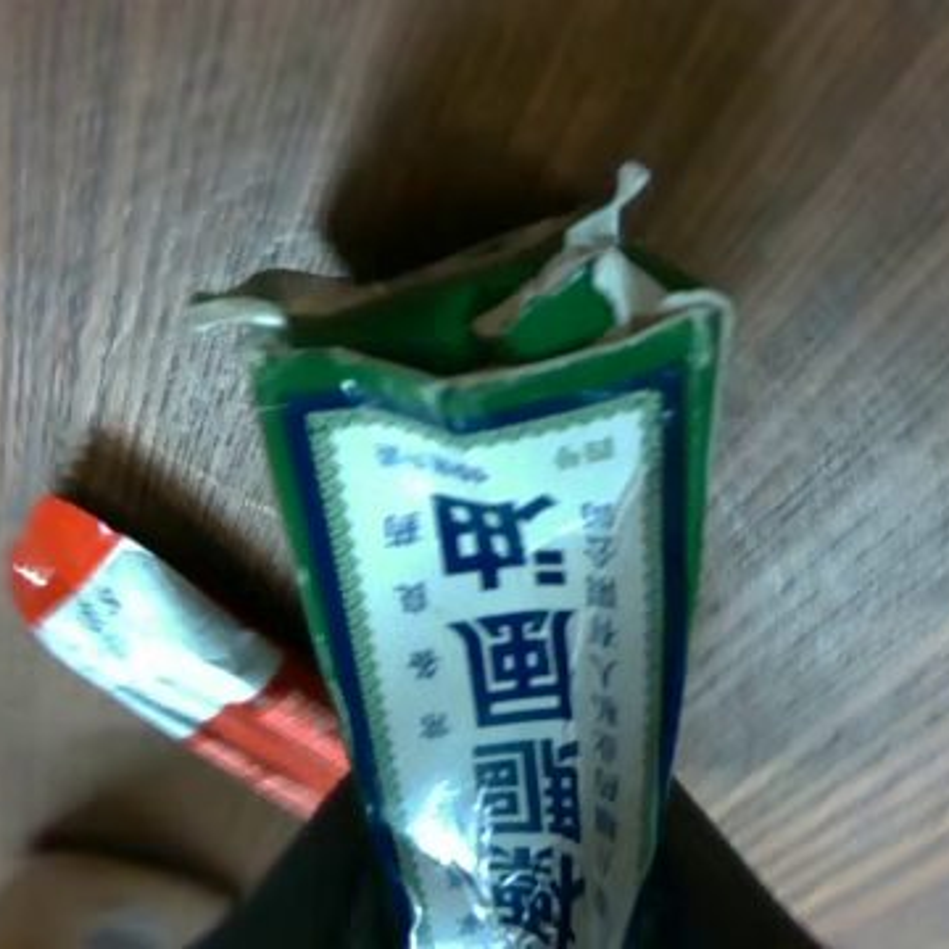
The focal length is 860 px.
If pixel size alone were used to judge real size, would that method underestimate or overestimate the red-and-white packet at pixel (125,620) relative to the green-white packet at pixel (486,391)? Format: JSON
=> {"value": "underestimate"}
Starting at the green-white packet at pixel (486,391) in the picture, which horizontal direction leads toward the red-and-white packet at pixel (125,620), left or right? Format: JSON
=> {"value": "left"}
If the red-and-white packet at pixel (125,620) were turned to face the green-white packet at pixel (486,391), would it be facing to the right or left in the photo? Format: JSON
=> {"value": "right"}
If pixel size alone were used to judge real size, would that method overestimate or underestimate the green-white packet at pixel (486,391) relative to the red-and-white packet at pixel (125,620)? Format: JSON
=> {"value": "overestimate"}
